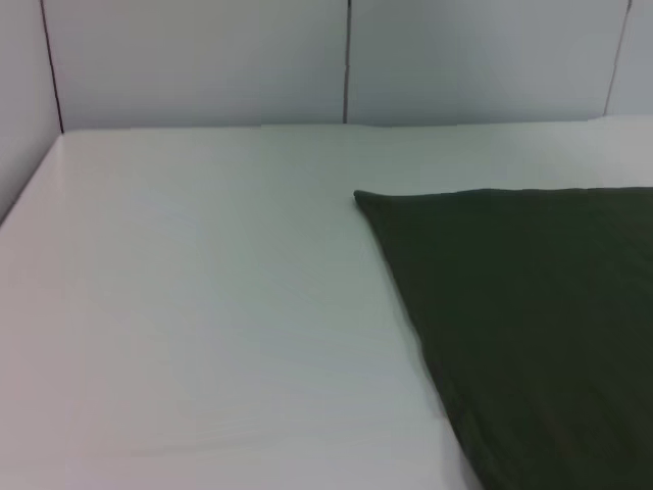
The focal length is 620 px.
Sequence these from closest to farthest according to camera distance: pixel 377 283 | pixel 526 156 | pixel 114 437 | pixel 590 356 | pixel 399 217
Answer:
pixel 114 437 < pixel 590 356 < pixel 377 283 < pixel 399 217 < pixel 526 156

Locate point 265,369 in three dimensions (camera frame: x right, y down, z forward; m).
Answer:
(-0.034, 0.076, 0.393)

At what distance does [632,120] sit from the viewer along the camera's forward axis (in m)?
0.879

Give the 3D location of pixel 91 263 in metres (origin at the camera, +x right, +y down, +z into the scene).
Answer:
(-0.187, 0.012, 0.511)

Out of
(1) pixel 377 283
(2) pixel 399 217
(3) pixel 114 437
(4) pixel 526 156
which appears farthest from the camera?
(4) pixel 526 156

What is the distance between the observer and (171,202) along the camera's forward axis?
0.622m

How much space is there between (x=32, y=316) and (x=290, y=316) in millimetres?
182

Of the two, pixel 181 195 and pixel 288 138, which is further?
pixel 288 138

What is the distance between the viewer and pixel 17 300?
46.2cm

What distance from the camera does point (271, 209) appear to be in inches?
23.99

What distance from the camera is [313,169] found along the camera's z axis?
0.706m

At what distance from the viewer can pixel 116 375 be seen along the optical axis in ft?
1.273

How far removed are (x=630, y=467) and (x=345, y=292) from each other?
221mm

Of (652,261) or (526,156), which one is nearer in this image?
(652,261)

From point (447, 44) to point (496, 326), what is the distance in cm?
51.0

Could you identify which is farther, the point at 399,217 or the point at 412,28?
the point at 412,28

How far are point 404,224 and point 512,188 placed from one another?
15.4 cm

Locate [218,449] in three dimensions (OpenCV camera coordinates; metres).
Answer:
(-0.054, 0.108, 0.335)

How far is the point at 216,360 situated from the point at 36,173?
404 millimetres

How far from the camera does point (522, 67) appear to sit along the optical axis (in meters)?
0.855

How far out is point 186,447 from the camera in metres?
0.336

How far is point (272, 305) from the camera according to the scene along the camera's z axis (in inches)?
18.03

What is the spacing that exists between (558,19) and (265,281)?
59.6cm
